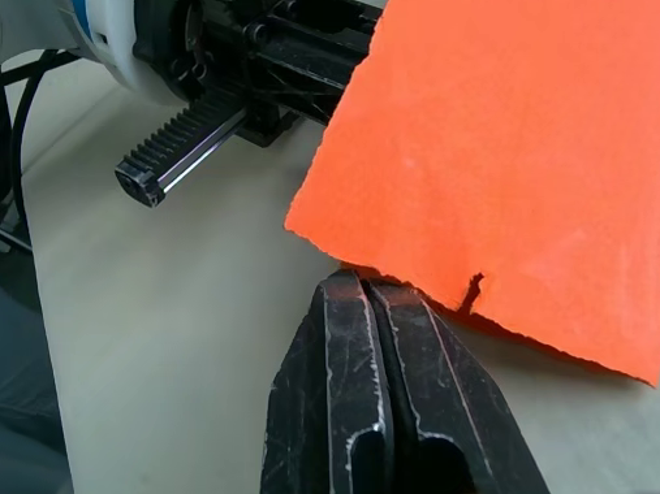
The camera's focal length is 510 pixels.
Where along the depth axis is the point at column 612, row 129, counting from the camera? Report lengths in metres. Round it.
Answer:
Approx. 0.11m.
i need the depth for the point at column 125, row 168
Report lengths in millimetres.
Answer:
Approx. 139mm.
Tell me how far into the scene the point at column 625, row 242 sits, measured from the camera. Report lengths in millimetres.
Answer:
Approx. 105mm.
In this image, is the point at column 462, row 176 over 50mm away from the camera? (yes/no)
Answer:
Yes.
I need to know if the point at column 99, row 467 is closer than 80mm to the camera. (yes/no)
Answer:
No.
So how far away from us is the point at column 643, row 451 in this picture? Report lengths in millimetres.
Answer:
Approx. 106mm.
